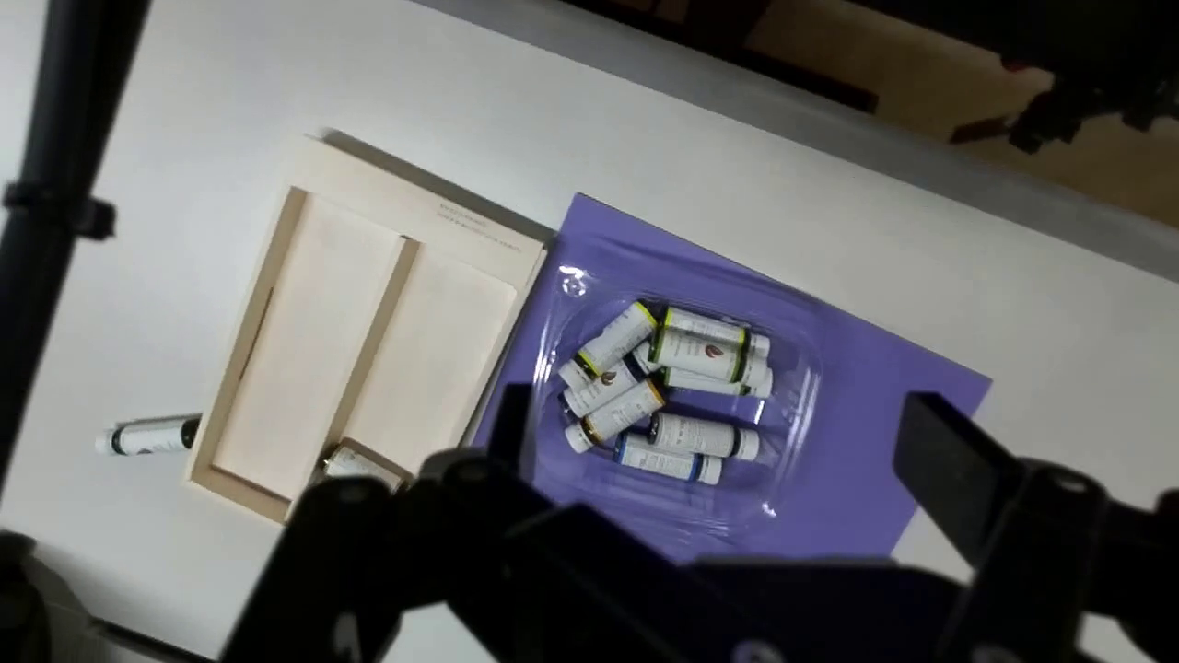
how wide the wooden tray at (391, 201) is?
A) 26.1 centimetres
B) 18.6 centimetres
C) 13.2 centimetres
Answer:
B
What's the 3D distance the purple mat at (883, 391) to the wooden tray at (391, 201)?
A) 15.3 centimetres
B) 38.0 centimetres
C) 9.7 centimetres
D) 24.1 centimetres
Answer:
B
